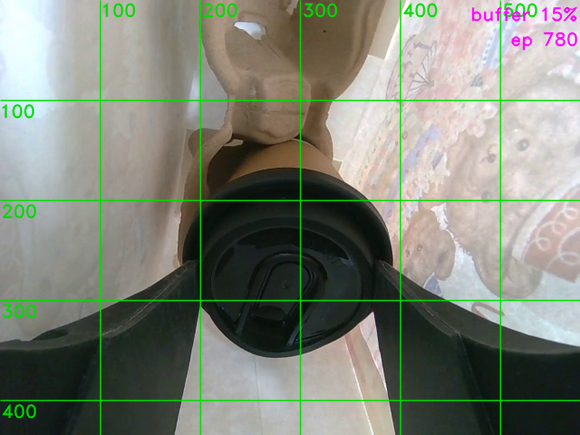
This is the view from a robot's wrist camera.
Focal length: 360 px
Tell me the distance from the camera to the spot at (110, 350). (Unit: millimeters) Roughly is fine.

approx. 72 millimetres

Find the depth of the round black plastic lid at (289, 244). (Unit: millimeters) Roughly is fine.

approx. 131 millimetres

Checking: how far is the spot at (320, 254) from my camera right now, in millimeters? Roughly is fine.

approx. 133 millimetres

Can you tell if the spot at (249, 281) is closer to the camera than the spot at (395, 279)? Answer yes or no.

no

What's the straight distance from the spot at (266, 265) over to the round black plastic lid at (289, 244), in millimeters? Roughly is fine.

approx. 12 millimetres

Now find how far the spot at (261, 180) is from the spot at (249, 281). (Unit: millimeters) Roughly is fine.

approx. 40 millimetres

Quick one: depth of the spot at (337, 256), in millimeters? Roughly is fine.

approx. 133 millimetres

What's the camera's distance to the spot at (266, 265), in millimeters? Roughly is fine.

approx. 134 millimetres

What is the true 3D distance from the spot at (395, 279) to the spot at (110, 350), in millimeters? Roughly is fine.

approx. 86 millimetres

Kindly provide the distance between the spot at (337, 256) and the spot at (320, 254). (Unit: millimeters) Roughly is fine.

approx. 6 millimetres

